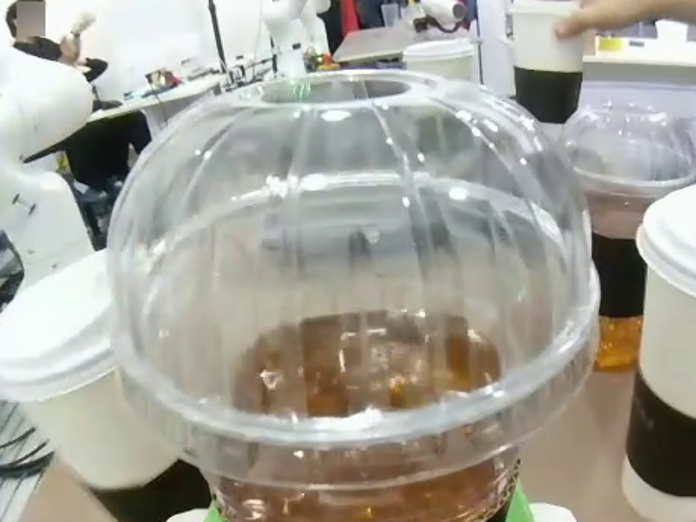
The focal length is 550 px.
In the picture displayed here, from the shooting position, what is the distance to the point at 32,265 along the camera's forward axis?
0.70 metres

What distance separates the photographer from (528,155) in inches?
3.42

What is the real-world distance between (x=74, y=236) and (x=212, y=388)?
744 millimetres

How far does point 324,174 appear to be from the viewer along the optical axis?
0.08m

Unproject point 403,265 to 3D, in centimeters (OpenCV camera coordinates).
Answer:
(0.8, 0.1, 8.0)

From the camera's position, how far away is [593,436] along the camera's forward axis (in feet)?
0.99

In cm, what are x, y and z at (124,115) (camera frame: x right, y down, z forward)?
(-125.3, -83.2, 285.1)

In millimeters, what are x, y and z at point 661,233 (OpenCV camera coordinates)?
(120, -13, 188)

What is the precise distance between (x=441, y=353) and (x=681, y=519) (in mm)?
251

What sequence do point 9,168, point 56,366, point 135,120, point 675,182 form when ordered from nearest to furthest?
1. point 56,366
2. point 675,182
3. point 9,168
4. point 135,120

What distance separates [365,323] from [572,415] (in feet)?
0.96

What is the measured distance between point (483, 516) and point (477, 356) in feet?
0.11

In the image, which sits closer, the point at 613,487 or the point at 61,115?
the point at 613,487

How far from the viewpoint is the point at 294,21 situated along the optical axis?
222.5cm

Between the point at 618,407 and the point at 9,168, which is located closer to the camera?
the point at 618,407

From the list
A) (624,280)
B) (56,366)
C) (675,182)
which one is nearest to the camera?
(56,366)

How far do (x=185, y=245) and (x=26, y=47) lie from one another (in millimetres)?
3163

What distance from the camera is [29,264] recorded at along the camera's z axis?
697 millimetres

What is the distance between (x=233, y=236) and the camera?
0.08m

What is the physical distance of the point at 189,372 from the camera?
8.2cm

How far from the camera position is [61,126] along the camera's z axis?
2.201ft

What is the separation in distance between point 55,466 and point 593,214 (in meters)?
0.41
